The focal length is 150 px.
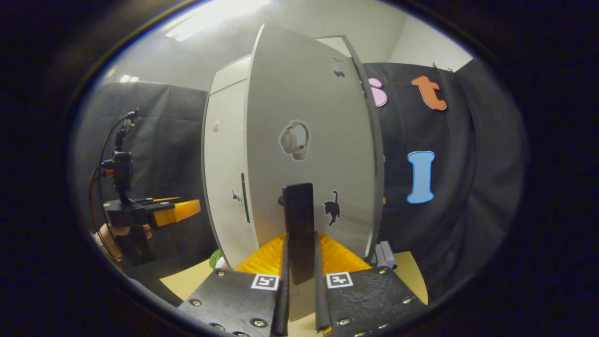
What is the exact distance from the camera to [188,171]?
67.6cm

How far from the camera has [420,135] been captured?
1.565 feet

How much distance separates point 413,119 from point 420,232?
1.975 ft

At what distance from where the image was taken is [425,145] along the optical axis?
0.470 metres

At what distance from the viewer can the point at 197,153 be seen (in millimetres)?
691

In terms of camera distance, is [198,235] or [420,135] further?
[198,235]

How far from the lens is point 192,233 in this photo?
2.068ft

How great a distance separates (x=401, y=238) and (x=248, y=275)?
0.763m

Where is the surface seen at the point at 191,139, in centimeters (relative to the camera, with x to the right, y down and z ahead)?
(-62.0, -21.3, 67.0)

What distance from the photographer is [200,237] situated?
2.172 feet

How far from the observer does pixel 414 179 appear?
1.656 ft

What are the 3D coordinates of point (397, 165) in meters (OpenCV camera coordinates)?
(0.409, -0.033, 0.542)

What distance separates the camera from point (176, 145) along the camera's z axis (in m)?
0.619

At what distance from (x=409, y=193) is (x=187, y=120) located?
48.12 inches

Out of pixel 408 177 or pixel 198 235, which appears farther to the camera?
pixel 198 235

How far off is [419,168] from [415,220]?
269 millimetres

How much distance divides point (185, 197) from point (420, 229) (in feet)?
4.103

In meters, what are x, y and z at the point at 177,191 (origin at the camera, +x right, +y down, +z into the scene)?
(-0.693, 0.123, 0.624)

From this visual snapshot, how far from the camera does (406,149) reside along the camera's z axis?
1.690 feet

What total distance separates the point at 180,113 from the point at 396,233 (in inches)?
53.82
